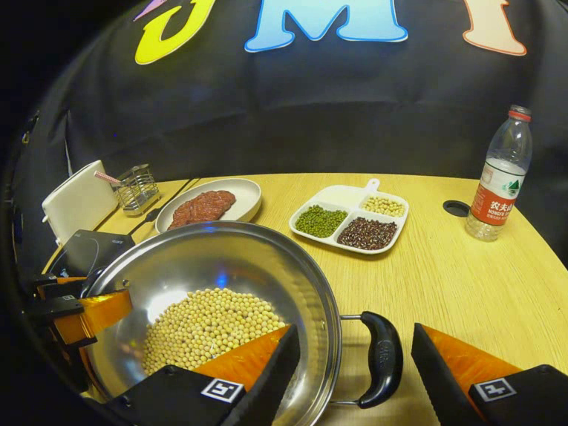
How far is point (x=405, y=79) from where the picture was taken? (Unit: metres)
~0.381 metres
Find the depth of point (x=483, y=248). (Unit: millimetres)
~239 millimetres
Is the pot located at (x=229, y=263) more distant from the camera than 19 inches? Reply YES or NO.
NO
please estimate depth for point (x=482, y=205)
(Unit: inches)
~9.3 inches
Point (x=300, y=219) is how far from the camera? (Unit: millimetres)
~364 millimetres
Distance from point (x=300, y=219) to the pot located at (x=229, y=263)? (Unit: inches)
~5.7 inches
